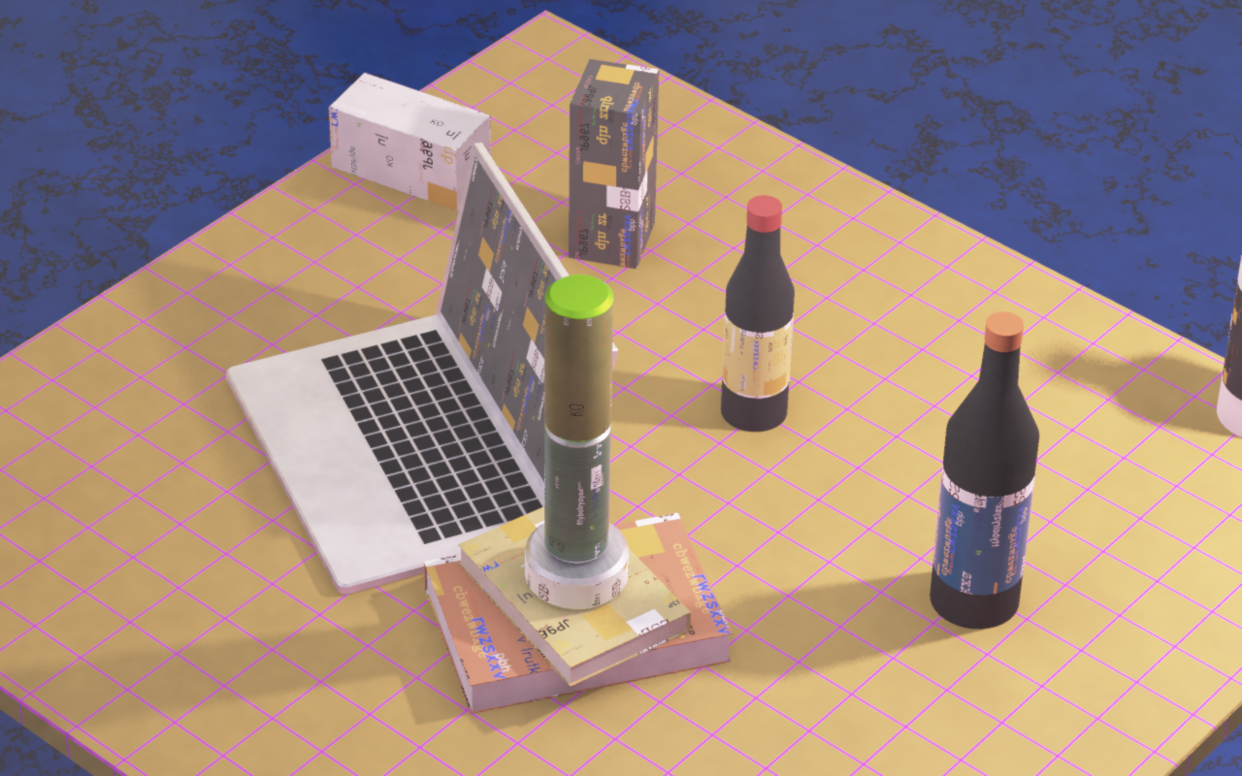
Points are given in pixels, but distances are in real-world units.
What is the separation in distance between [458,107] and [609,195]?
20.7cm

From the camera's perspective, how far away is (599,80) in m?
3.293

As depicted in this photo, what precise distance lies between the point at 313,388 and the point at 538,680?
1.399 feet

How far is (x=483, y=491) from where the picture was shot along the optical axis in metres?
3.115

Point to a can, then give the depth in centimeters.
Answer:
(578, 357), 278.4 centimeters

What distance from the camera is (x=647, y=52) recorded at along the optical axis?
15.334 feet

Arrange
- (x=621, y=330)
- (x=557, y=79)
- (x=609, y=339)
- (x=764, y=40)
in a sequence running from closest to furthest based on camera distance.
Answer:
(x=609, y=339) < (x=621, y=330) < (x=557, y=79) < (x=764, y=40)

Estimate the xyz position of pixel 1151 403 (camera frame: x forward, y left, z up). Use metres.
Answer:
(3.238, -0.477, -0.014)

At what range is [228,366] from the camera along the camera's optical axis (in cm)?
325.7

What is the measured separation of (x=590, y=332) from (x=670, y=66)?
1921 mm

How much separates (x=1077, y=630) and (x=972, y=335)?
1.279 ft

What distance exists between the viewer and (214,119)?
4548 millimetres

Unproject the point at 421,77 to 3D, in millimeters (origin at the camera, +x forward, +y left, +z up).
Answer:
(4625, 256, 400)

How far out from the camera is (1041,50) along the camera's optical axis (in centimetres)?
469.1

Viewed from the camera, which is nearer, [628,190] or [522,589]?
[522,589]

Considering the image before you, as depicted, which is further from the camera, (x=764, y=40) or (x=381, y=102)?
(x=764, y=40)

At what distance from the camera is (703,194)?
11.356 feet

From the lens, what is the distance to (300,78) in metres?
4.619

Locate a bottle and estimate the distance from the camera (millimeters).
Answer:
(758,326), 3120 millimeters
